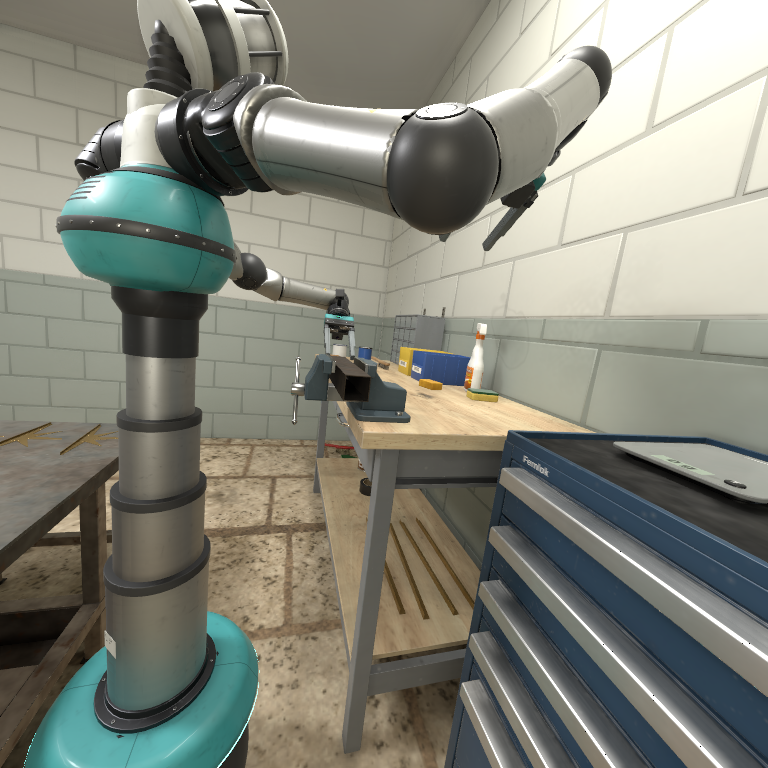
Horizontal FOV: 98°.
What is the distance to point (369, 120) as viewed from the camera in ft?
0.883

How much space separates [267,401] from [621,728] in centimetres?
290.2

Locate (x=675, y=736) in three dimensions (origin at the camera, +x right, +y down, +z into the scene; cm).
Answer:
(22.4, 27.1, 25.4)

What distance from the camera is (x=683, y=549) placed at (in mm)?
286

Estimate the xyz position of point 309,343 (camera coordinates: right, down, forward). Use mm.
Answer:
(-661, -359, 2932)

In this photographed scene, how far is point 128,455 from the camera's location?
0.509 m

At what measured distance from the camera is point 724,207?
653mm

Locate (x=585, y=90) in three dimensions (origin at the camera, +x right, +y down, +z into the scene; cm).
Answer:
(19.8, -28.9, 32.5)

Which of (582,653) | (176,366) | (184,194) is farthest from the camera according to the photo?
(176,366)

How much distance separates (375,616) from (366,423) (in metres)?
0.492

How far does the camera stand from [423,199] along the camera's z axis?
24.9cm

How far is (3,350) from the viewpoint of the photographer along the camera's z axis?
238.1 cm

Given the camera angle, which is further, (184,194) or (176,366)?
(176,366)

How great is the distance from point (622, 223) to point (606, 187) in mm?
135

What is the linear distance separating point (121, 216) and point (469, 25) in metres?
2.254

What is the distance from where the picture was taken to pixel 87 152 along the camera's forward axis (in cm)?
53.7

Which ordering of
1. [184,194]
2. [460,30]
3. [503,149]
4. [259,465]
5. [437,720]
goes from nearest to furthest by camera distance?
[503,149] → [184,194] → [437,720] → [460,30] → [259,465]

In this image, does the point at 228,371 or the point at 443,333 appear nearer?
the point at 443,333

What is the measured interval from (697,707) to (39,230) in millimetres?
3607

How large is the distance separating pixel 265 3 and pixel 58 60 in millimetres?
2992

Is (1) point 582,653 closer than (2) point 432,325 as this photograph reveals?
Yes

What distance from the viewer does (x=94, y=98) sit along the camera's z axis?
2251 mm

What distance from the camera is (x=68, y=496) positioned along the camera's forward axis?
78.1 centimetres
